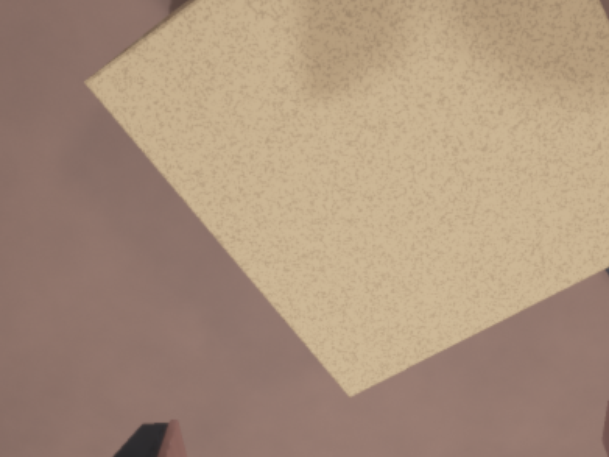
* **sensor-to-box at x=402, y=128 distance:** 19.7cm
* **distance camera to point x=243, y=201:** 21.2cm
* **farther target (point x=133, y=261, point x=368, y=89):** point x=133, y=261
* **true distance the box at x=402, y=128 to point x=133, y=261:** 16.9cm
